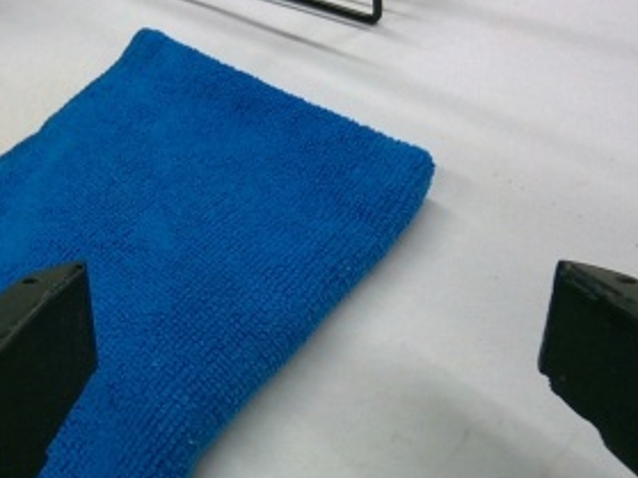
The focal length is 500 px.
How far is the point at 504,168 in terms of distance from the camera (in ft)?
0.59

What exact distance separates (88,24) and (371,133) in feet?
0.67

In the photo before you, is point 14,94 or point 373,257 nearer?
point 373,257

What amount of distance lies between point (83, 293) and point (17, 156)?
141 mm

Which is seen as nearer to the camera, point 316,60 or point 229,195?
point 229,195

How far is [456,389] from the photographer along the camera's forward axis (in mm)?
135

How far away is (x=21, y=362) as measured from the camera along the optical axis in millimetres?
64

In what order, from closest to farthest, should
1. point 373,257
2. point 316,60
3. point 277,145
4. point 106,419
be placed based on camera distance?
point 106,419, point 373,257, point 277,145, point 316,60

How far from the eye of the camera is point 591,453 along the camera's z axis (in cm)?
12.3

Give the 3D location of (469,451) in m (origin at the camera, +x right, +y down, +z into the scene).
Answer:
(0.037, 0.052, 0.125)

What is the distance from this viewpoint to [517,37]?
0.733 feet

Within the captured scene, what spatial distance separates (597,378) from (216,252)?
0.10 metres

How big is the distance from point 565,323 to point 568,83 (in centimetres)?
14.6

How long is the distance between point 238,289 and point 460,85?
12.8 cm

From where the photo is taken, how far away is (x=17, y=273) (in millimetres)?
157

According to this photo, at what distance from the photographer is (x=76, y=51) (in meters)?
0.26

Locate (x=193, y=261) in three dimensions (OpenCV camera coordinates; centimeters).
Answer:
(-3.9, 0.7, 15.1)

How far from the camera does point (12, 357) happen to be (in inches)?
2.46

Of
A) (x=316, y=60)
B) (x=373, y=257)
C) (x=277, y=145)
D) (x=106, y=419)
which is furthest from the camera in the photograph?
(x=316, y=60)

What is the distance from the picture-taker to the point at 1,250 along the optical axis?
0.16 meters

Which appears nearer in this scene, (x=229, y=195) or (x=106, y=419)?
(x=106, y=419)

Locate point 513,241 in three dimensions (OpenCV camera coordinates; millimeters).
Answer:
(60, 1, 161)
